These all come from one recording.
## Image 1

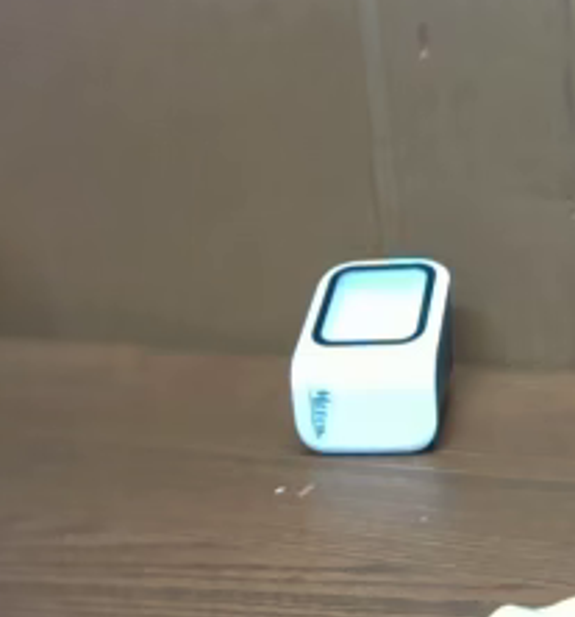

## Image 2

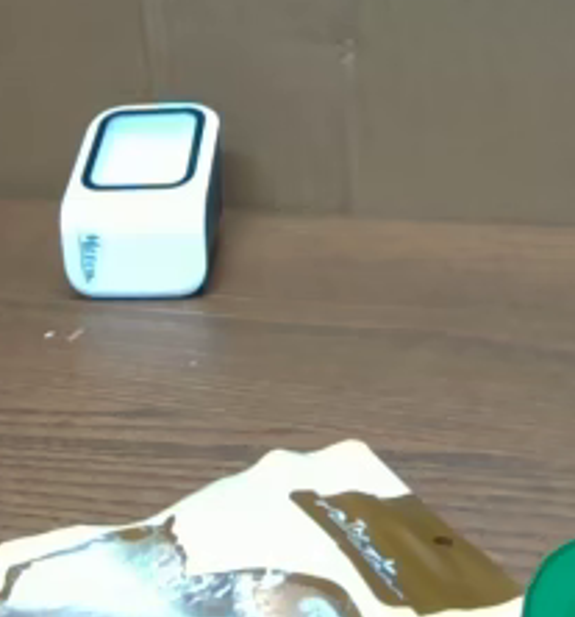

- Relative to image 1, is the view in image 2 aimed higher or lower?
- Lower
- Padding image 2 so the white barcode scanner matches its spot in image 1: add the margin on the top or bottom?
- Top
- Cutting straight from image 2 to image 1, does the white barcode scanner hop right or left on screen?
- Right
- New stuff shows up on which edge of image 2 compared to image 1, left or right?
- Right
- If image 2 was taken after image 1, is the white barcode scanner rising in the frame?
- Yes
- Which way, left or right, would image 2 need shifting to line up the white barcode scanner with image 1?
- Right
